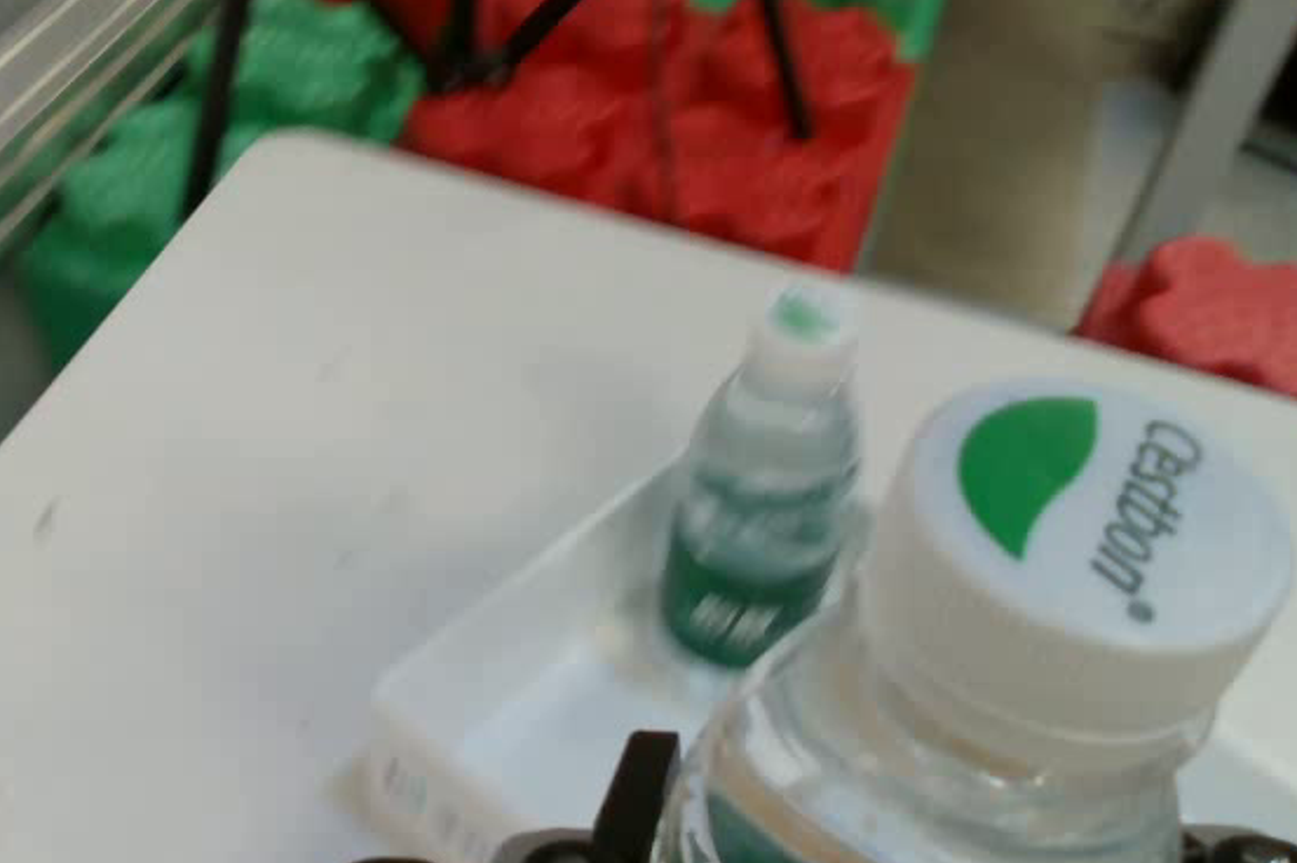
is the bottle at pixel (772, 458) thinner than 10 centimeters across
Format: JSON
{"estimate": true}
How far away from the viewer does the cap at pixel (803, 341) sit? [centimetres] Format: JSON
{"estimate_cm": 41.8}
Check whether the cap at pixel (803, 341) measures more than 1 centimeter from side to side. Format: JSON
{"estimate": true}
